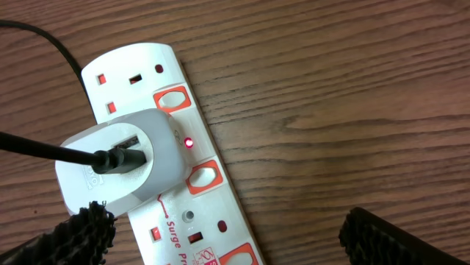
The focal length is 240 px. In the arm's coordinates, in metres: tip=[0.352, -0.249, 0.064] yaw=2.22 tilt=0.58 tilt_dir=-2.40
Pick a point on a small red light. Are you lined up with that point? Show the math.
Small red light: at (188, 140)
Going straight down, the gripper lands at: (238, 200)
Offset right in the image ≈ -0.032 m
Offset up in the image ≈ 0.037 m
Image right, in the arm's axes = (cos(yaw), sin(yaw)) = (cos(2.22), sin(2.22)) = (-0.605, 0.797)
Image up, in the arm's axes = (-sin(yaw), cos(yaw)) = (-0.797, -0.605)
Move = offset right × image right + offset up × image up = -0.032 × (-0.605, 0.797) + 0.037 × (-0.797, -0.605) = (-0.010, -0.048) m
Goal = tip + move = (0.352, -0.249) + (-0.010, -0.048) = (0.342, -0.297) m
Distance to move = √((-0.010)² + (-0.048)²) = 0.049 m
Lined up (within 0.02 m)? 0.049 ≥ 0.02, so no
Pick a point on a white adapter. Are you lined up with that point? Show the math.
White adapter: at (125, 190)
Going straight down, the gripper lands at: (238, 200)
Offset right in the image ≈ -0.053 m
Offset up in the image ≈ 0.010 m
Image right, in the arm's axes = (cos(yaw), sin(yaw)) = (cos(2.22), sin(2.22)) = (-0.605, 0.797)
Image up, in the arm's axes = (-sin(yaw), cos(yaw)) = (-0.797, -0.605)
Move = offset right × image right + offset up × image up = -0.053 × (-0.605, 0.797) + 0.010 × (-0.797, -0.605) = (0.024, -0.048) m
Goal = tip + move = (0.352, -0.249) + (0.024, -0.048) = (0.376, -0.297) m
Distance to move = √(0.024² + (-0.048)²) = 0.054 m
Lined up (within 0.02 m)? 0.054 ≥ 0.02, so no
